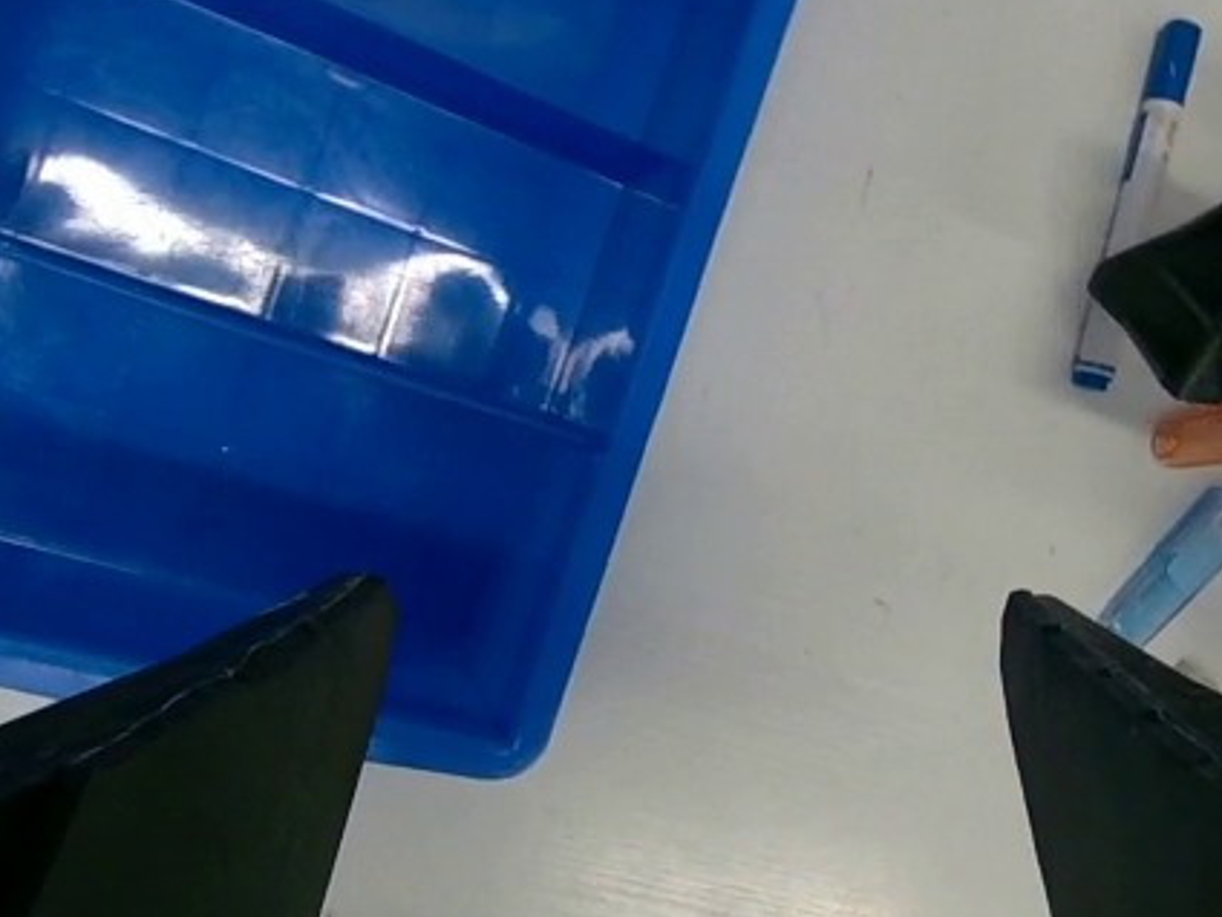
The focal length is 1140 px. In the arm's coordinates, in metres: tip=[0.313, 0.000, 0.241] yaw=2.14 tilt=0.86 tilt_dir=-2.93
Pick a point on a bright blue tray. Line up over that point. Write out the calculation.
Bright blue tray: at (283, 125)
Where the gripper would land: (448, 470)
Error right in the picture ≈ -0.046 m
Error up in the picture ≈ 0.102 m
Picture right, in the arm's axes = (cos(yaw), sin(yaw)) = (cos(2.14), sin(2.14)) = (-0.539, 0.842)
Picture up, in the arm's axes = (-sin(yaw), cos(yaw)) = (-0.842, -0.539)
Move = error right × picture right + error up × picture up = -0.046 × (-0.539, 0.842) + 0.102 × (-0.842, -0.539) = (-0.061, -0.094) m
New position = tip + move = (0.313, 0.000) + (-0.061, -0.094) = (0.252, -0.094) m
Length of the move = √((-0.061)² + (-0.094)²) = 0.112 m
Lined up to begin with (within 0.02 m)? 0.112 ≥ 0.02, so no
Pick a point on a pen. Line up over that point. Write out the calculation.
Pen: at (1174, 53)
Where the gripper would land: (448, 470)
Error right in the picture ≈ 0.268 m
Error up in the picture ≈ 0.154 m
Picture right, in the arm's axes = (cos(yaw), sin(yaw)) = (cos(2.14), sin(2.14)) = (-0.539, 0.842)
Picture up, in the arm's axes = (-sin(yaw), cos(yaw)) = (-0.842, -0.539)
Move = error right × picture right + error up × picture up = 0.268 × (-0.539, 0.842) + 0.154 × (-0.842, -0.539) = (-0.274, 0.143) m
New position = tip + move = (0.313, 0.000) + (-0.274, 0.143) = (0.039, 0.143) m
Length of the move = √((-0.274)² + 0.143²) = 0.309 m
Lined up to begin with (within 0.02 m)? 0.309 ≥ 0.02, so no
